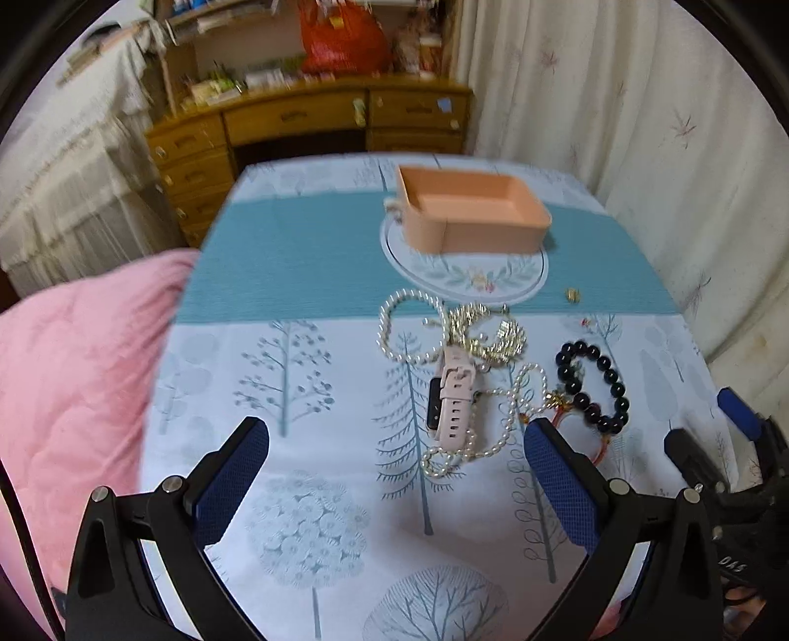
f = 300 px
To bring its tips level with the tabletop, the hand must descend 9 centimetres.
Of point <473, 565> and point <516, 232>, point <473, 565> is lower.
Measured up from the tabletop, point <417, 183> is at 2 centimetres.
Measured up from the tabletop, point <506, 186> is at 3 centimetres.
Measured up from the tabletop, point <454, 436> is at 4 centimetres.
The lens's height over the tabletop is 22 centimetres.
